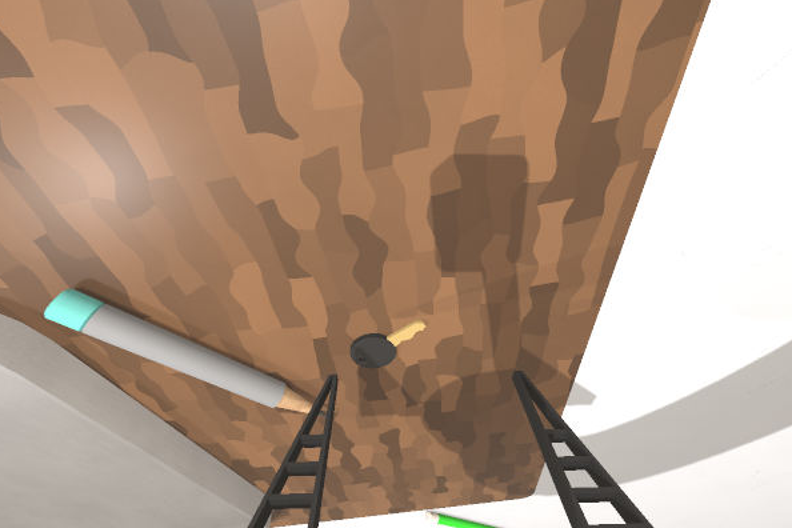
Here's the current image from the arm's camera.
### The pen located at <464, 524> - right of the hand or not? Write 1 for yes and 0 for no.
1

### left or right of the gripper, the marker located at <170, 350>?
left

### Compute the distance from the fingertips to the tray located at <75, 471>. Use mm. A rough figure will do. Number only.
268

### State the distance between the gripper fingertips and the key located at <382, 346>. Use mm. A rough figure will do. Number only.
37

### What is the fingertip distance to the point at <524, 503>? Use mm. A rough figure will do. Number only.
286

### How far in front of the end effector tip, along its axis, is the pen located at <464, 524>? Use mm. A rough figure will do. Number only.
39

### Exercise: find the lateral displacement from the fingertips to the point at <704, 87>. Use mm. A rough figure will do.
right 89

